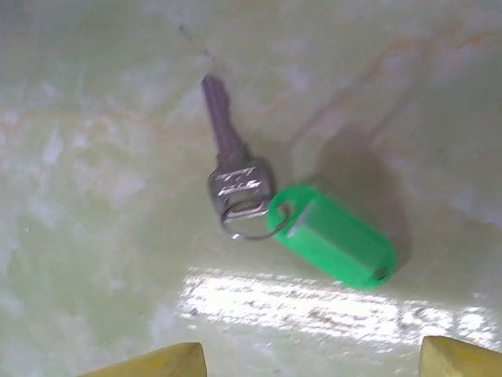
Camera's view: is leftward or rightward the way to push the key at x=240, y=184 so it ends up touching the green tag at x=323, y=233?
rightward

If some code reports x(the key at x=240, y=184) > x(the green tag at x=323, y=233) for this photo, which way across the image, left or right, does its x-axis run?
left

